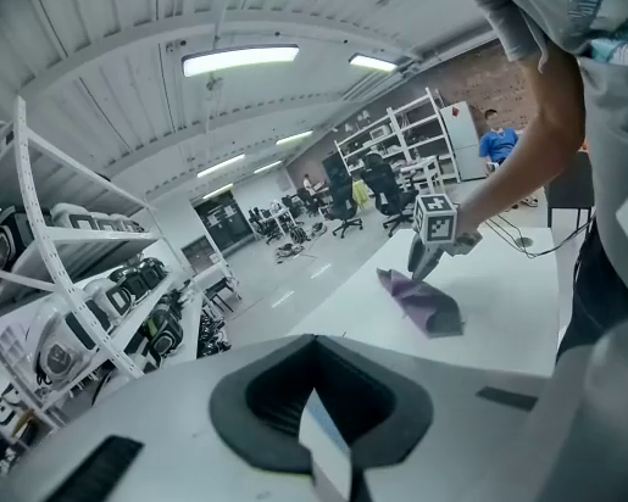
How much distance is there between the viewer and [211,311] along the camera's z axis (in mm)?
2236

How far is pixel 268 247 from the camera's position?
5057mm

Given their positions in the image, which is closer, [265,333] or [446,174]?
[265,333]

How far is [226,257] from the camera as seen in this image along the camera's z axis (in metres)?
5.178

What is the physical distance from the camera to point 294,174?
5.306m

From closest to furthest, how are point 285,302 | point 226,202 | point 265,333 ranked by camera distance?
point 265,333 → point 285,302 → point 226,202

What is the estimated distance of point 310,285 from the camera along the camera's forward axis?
2.425m

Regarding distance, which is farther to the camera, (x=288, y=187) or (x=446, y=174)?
(x=288, y=187)

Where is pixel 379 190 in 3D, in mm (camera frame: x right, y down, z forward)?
(872, -799, 2294)

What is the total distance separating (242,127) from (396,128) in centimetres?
339.0

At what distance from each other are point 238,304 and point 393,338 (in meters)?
2.882

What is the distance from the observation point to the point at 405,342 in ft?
1.146

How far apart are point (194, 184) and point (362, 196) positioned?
14.974ft

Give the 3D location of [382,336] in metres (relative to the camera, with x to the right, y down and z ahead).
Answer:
(0.158, 0.200, 0.392)

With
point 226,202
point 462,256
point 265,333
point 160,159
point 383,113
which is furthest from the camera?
point 226,202

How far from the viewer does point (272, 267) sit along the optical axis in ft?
11.944

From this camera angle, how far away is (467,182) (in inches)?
116.77

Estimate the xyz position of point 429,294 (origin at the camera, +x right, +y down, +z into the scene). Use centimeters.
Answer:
(28.7, 10.8, 40.9)

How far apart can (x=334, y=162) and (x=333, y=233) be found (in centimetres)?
254.9

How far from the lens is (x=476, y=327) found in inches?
11.37

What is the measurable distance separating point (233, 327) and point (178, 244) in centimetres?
397.1

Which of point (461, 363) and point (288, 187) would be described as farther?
point (288, 187)

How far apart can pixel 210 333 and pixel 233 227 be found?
4.021m
